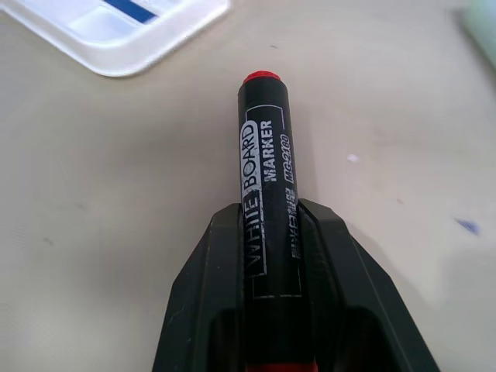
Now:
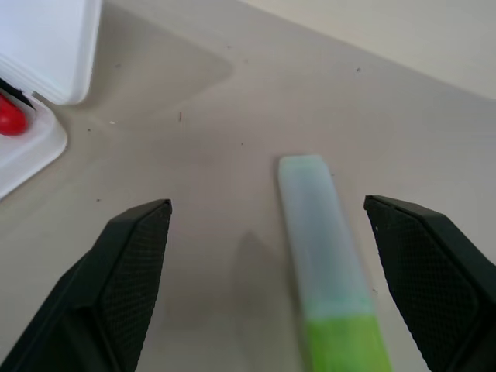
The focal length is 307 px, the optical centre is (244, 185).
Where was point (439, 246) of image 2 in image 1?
on the gripper
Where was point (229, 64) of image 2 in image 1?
out of view
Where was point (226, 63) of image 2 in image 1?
out of view
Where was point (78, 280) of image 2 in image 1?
on the gripper
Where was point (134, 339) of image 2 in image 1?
on the gripper
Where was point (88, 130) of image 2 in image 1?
out of view
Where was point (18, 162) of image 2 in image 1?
out of view
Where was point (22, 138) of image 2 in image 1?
out of view
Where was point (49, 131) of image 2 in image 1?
out of view
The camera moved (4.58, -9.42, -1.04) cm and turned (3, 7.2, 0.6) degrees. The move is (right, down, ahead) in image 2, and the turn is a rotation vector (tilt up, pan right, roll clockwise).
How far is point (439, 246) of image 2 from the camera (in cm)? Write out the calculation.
In image 1: it moves with the camera, so can't triangulate
Depth ≈ 6.6 cm
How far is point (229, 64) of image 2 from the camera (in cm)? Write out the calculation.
In image 1: out of view, so can't triangulate
Depth ≈ 20.4 cm
